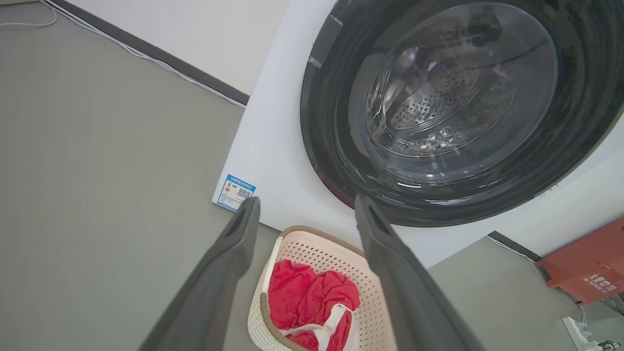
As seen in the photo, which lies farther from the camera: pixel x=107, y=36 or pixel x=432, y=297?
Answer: pixel x=107, y=36
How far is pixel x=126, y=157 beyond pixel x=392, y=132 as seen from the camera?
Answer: ~10.9 centimetres
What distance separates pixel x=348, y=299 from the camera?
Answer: ~48.9 centimetres
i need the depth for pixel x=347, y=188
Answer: ~47.5 centimetres
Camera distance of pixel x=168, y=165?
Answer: ~60.3 centimetres
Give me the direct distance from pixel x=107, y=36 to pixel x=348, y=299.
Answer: ~116.8 centimetres
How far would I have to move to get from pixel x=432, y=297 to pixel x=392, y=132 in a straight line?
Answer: ~42.6 centimetres
